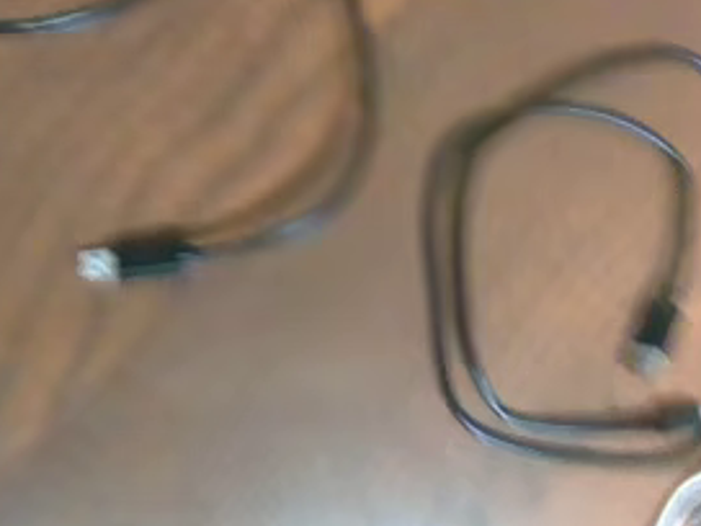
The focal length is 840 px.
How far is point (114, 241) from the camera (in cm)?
34.0
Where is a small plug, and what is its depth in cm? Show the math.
Position in the image: (158, 253)
Opposite edges: (77, 266), (200, 248)
Size in the image = √((200 - 77)² + (266 - 248)²) = 124 px
Actual size ≈ 5.0 cm
Depth = focal length × actual size / size in the image = 840 × 5.0 / 124 = 33.9 cm
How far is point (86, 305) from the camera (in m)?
0.339
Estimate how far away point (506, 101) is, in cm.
36.5
